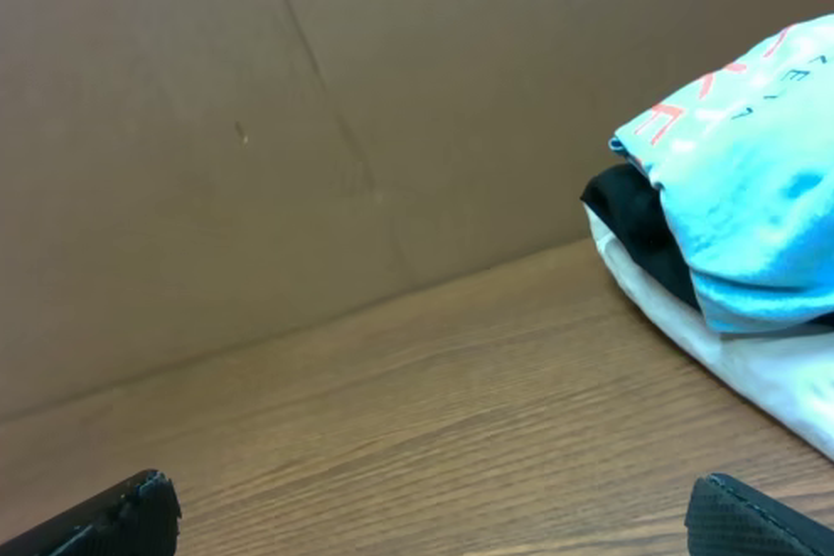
Prompt: The gripper tips — how far from the cloth @ (797, 150)? No need to be exact.
Response: Close to 11 in.

